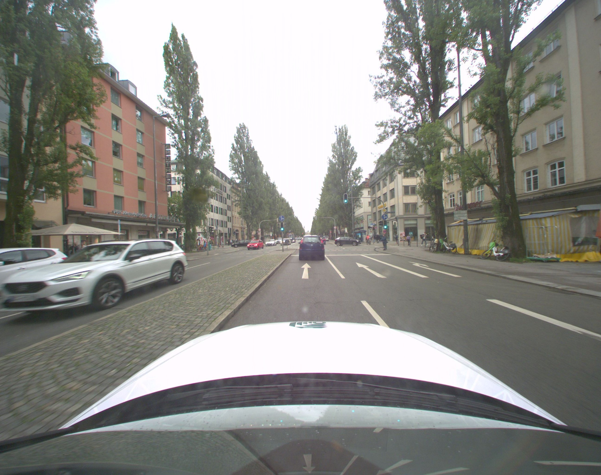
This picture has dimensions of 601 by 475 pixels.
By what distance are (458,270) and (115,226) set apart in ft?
101

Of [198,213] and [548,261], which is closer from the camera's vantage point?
[548,261]

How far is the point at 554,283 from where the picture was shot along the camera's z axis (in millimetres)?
6604

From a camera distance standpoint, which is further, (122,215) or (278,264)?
(122,215)

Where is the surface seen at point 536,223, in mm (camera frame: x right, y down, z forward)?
(11320, -619, 11000)

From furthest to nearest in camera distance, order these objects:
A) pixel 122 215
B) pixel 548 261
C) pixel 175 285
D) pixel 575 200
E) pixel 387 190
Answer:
pixel 387 190 > pixel 122 215 > pixel 575 200 > pixel 548 261 > pixel 175 285

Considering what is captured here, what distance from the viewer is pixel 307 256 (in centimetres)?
1468

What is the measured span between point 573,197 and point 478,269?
10441mm

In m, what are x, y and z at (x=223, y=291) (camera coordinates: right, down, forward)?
(-2.12, 1.42, 5.90)

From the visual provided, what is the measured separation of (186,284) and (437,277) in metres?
8.60

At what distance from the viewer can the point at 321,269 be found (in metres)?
10.6

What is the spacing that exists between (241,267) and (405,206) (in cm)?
4023

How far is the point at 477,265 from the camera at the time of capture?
10.3 meters

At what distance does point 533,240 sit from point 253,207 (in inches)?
2186

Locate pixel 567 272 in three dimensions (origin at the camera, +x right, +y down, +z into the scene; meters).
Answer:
(9.18, 1.24, 7.87)

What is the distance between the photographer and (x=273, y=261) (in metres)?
13.2

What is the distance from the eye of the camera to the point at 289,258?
14.7 meters

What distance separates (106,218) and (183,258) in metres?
19.5

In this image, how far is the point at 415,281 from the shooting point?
24.4 ft

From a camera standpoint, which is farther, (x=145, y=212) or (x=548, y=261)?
(x=145, y=212)

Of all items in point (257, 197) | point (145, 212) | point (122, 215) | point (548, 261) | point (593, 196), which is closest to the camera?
point (548, 261)

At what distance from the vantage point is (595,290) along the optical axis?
5.68m

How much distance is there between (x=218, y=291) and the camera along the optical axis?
5.81 m
